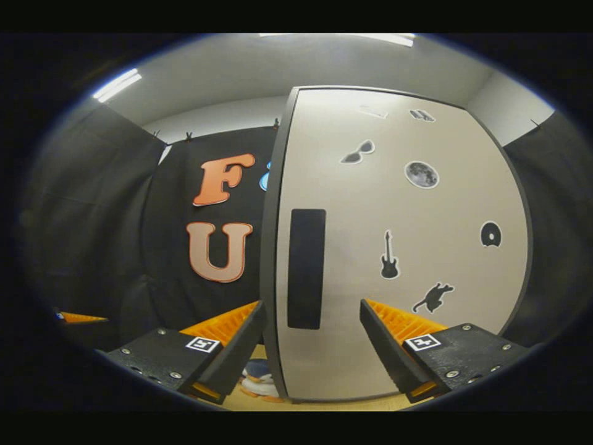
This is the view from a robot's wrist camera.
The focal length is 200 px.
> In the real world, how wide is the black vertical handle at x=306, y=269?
The black vertical handle at x=306, y=269: about 3.8 centimeters.
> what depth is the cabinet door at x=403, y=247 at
Roughly 20.2 centimeters from the viewpoint.
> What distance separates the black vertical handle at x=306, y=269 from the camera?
20.5 centimeters.
